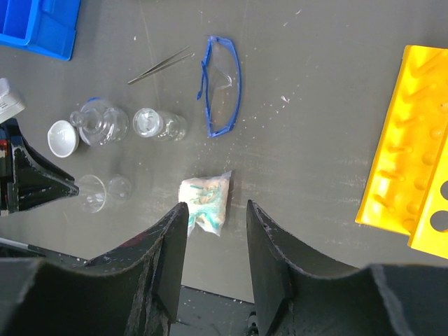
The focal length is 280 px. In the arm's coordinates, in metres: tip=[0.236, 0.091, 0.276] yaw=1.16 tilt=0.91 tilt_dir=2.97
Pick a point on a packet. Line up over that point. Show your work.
Packet: pixel (203, 192)
Spot straight below the gripper: (272, 185)
Error right in the picture ≈ -0.098 m
Error up in the picture ≈ -0.012 m
Picture right, in the arm's axes = (cos(yaw), sin(yaw)) = (cos(1.16), sin(1.16)) = (0.399, 0.917)
Picture up, in the arm's axes = (-sin(yaw), cos(yaw)) = (-0.917, 0.399)
Move = error right × picture right + error up × picture up = -0.098 × (0.399, 0.917) + (-0.012) × (-0.917, 0.399) = (-0.028, -0.095) m
Target = tip + move = (0.236, 0.091) + (-0.028, -0.095) = (0.208, -0.004) m
Distance to move = √((-0.028)² + (-0.095)²) = 0.099 m
Lined up before the move (within 0.02 m)? 0.099 ≥ 0.02, so no
